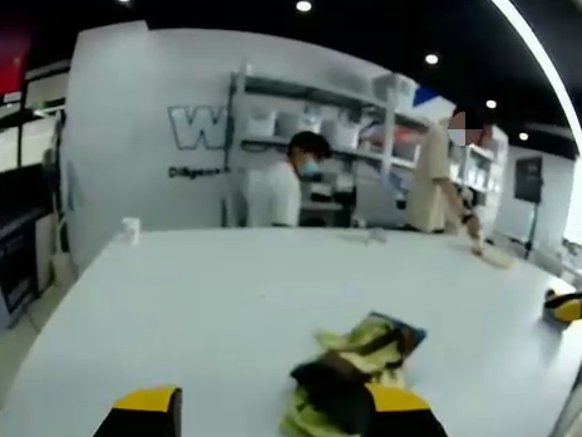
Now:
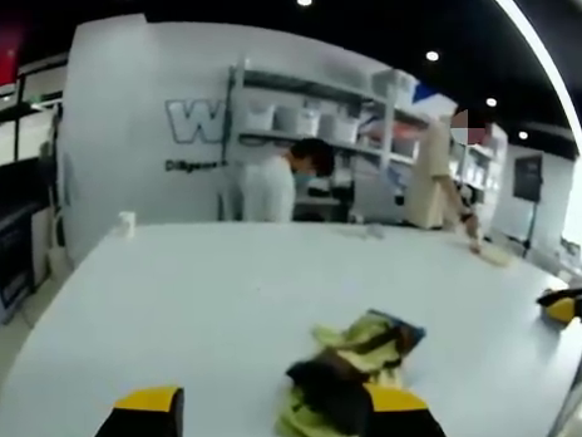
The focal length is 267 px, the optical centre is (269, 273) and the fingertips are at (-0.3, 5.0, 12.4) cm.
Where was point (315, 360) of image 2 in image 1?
[318, 361]
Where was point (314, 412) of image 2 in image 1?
[318, 412]
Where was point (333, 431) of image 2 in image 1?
[335, 430]
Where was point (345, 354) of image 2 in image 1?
[347, 356]
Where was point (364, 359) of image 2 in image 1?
[366, 360]
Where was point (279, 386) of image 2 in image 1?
[283, 387]
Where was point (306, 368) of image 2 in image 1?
[309, 369]
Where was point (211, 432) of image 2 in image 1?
[214, 433]
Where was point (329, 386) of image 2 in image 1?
[332, 386]
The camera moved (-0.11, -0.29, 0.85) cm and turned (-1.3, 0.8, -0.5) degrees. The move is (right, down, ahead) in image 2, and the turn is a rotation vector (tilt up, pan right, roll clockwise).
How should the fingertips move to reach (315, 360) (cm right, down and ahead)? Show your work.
Match in image 1: (318, 361)
Lens distortion: small
With the camera's turn undone = (318, 361) rotated by (1.3, -0.8, 0.5) degrees = (313, 355)
Shift in y = 355 - 360 = -5 px, too small to triangulate
Depth ≈ 31.3 cm
Right of the camera ≈ 5.6 cm
Down from the camera ≈ 10.7 cm
From the fingertips = (right, down, depth) - fingertips = (5.6, 10.7, 31.3) - (-0.3, 5.0, 12.4) = (5.9, 5.7, 18.9) cm
Would closing now pinch that exact spot? no
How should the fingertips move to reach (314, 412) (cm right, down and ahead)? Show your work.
Match in image 1: (318, 412)
Lens distortion: too large to triangulate
Depth ≈ 29.8 cm
Right of the camera ≈ 5.5 cm
Down from the camera ≈ 17.4 cm
From the fingertips = (right, down, depth) - fingertips = (5.5, 17.4, 29.8) - (-0.3, 5.0, 12.4) = (5.8, 12.4, 17.4) cm
Would closing now pinch that exact spot? no
